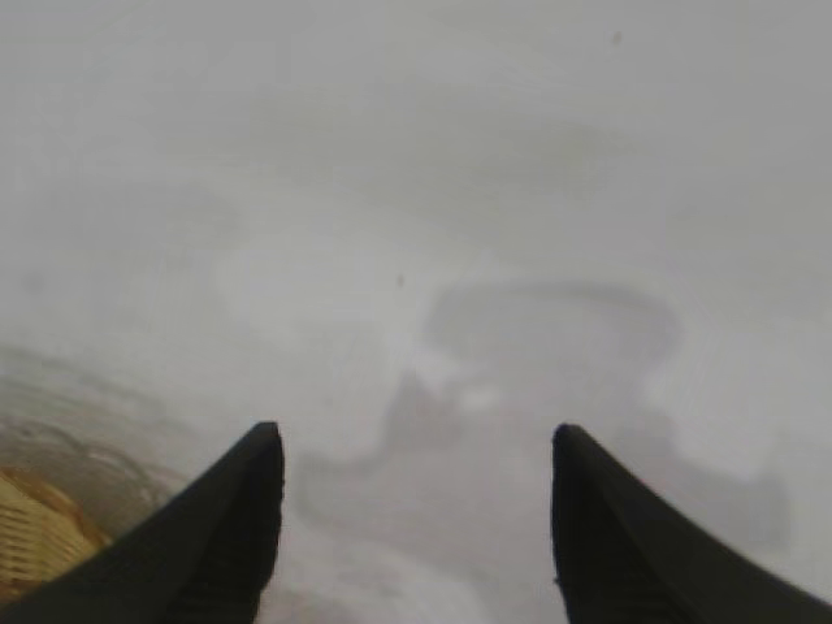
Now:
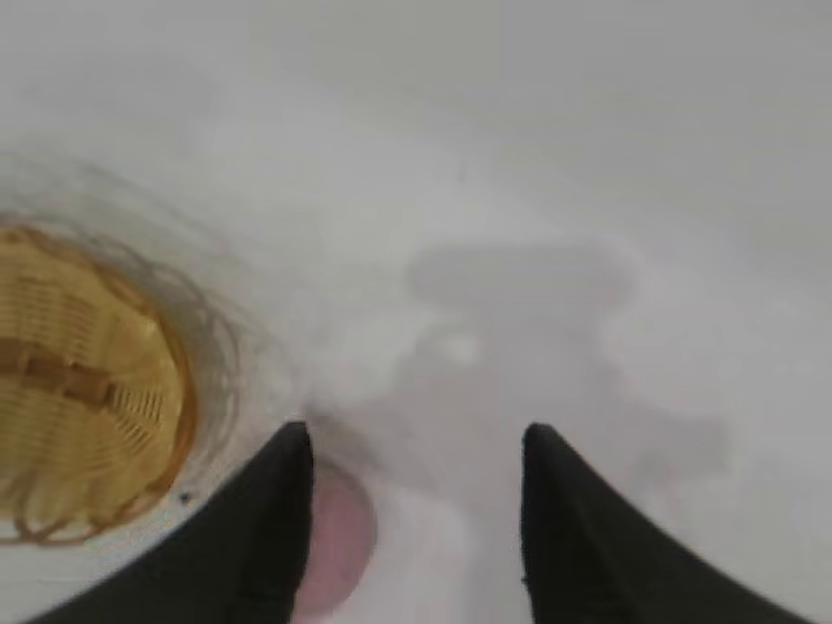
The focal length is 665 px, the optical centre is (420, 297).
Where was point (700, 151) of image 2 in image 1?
[650, 203]
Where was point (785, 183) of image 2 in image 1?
[755, 219]
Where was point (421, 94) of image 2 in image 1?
[340, 204]
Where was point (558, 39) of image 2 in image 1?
[471, 118]
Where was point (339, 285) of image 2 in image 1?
[289, 430]
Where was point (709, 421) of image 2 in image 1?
[738, 510]
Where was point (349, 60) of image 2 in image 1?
[258, 186]
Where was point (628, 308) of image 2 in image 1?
[613, 394]
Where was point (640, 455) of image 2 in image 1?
hidden
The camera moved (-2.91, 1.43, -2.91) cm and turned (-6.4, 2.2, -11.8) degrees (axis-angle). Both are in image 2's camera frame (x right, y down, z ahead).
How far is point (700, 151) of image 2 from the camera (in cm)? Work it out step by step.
In image 1: (650, 203)
Lens distortion: small
With the camera's turn undone = (650, 203) rotated by (6.4, -2.2, 11.8) degrees = (648, 175)
Disparity in x = 648 - 700 = -52 px
Pixels from centre = 648 - 420 = 228 px
Depth = (focal length × move right - pixels from centre × move ahead) / disparity = (665 × (-2.91) - 228 × (-2.91)) / (-52) = (-1935.15 - (-663.48)) / (-52) = -1271.67 / (-52) = 24.5 cm
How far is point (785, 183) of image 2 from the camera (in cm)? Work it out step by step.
In image 1: (755, 219)
Lens distortion: small
With the camera's turn undone = (755, 219) rotated by (6.4, -2.2, 11.8) degrees = (744, 213)
Disparity in x = 744 - 785 = -41 px
Pixels from centre = 744 - 420 = 324 px
Depth = (focal length × move right - pixels from centre × move ahead) / disparity = (665 × (-2.91) - 324 × (-2.91)) / (-41) = (-1935.15 - (-942.84)) / (-41) = -992.31 / (-41) = 24.2 cm
